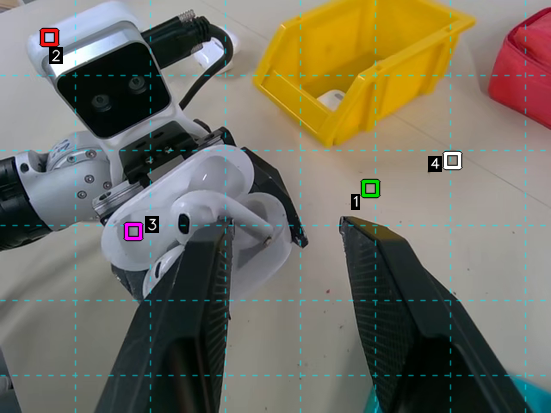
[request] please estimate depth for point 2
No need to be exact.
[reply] 14 cm.
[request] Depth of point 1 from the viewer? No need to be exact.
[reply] I'd estimate 31 cm.
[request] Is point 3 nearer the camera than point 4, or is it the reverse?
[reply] Point 3 is the nearer one.
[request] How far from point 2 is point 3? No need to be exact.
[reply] ~9 cm
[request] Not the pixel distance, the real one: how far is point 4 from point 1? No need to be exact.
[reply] The distance is about 9 cm.
